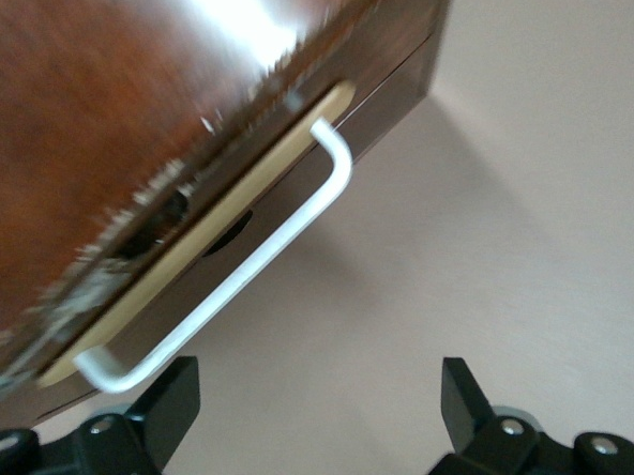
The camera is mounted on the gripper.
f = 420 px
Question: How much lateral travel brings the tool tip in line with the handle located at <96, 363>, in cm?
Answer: 10.6 cm to the left

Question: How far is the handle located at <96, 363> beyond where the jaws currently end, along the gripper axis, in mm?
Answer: 27 mm

